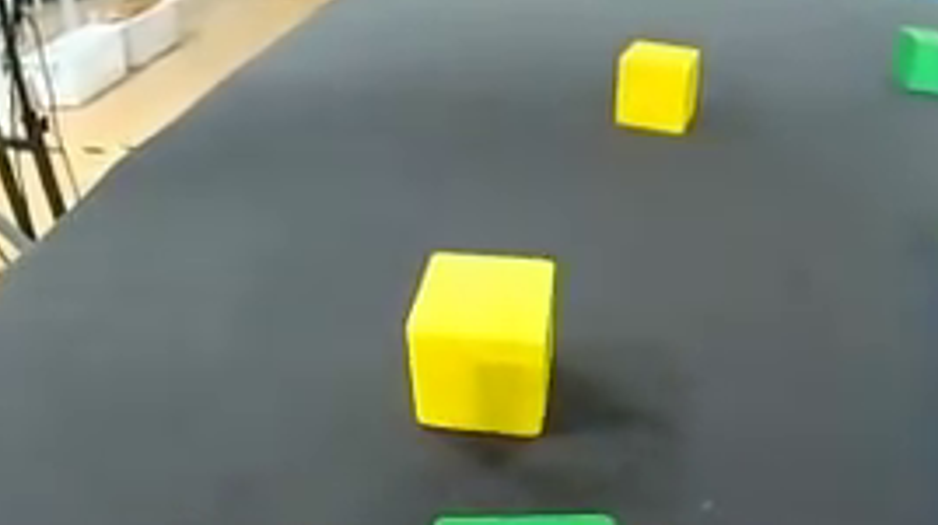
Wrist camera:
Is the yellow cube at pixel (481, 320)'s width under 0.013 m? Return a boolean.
false
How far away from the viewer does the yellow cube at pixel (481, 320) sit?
The camera is 157 mm from the yellow cube at pixel (481, 320).
